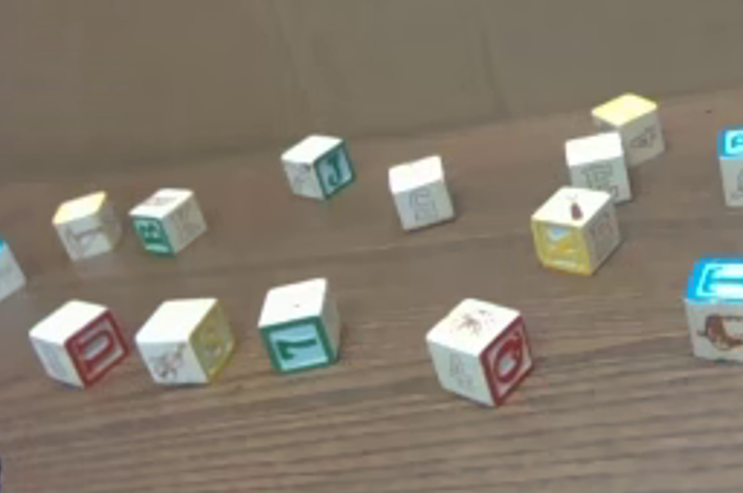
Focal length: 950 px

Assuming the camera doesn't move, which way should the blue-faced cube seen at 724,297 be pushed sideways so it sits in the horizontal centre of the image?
left
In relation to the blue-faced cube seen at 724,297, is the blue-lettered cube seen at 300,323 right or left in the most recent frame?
left
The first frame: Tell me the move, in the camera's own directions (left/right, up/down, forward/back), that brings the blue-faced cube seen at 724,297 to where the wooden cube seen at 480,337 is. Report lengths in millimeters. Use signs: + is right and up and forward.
(-97, -19, 16)
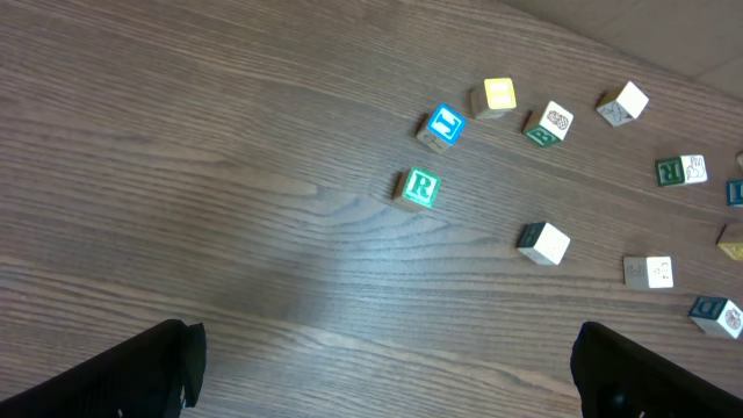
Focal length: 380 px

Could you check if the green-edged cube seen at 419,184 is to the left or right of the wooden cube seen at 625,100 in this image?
left
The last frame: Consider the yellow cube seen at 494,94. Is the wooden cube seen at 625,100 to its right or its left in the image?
right
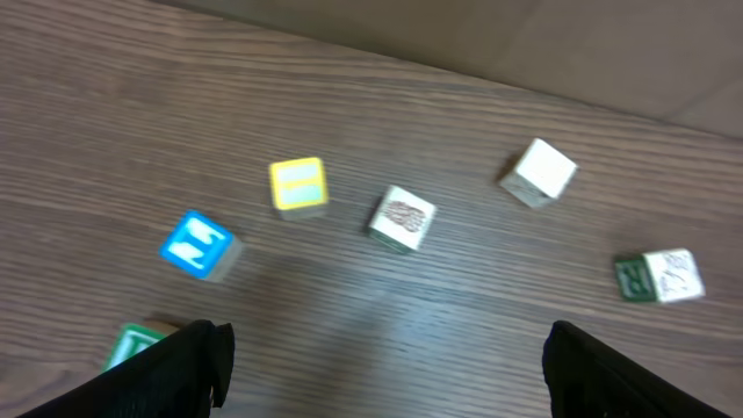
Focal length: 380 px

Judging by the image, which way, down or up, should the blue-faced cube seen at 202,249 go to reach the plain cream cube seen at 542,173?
up
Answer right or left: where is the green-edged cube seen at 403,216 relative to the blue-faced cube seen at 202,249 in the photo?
right
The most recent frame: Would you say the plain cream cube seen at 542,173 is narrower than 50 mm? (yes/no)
yes
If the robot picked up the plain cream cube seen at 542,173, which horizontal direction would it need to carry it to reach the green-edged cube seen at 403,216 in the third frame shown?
left
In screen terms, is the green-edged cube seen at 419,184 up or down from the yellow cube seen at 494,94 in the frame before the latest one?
down
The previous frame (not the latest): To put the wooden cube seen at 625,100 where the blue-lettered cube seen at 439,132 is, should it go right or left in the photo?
left
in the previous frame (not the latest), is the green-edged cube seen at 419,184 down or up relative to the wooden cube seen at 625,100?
down
